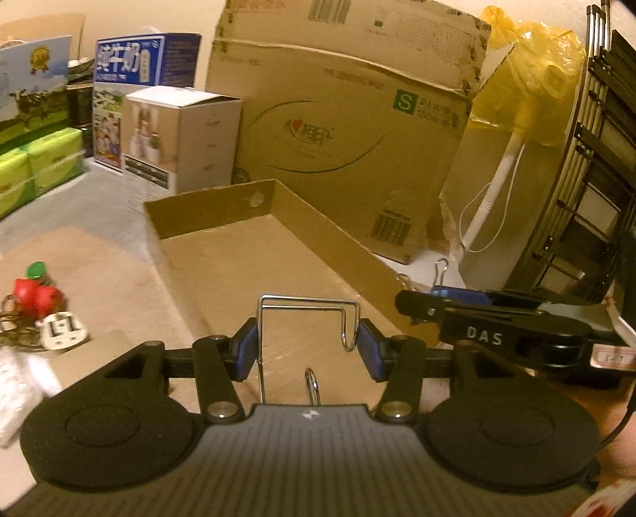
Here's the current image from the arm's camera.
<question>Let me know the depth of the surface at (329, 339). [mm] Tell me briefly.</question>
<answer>It's roughly 316 millimeters from the lens.</answer>
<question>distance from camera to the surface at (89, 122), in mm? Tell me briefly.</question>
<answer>Maybe 483 millimeters.</answer>
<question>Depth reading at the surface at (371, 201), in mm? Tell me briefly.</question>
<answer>Depth: 427 millimeters.</answer>
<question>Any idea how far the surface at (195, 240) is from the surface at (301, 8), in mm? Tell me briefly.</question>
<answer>approx 368 millimeters</answer>
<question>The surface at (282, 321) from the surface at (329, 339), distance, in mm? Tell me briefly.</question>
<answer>56 millimeters or so.</answer>
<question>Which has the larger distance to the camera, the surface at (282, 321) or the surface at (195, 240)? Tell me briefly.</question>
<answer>Looks like the surface at (195, 240).</answer>
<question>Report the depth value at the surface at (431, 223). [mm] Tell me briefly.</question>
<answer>The depth is 606 millimeters.</answer>
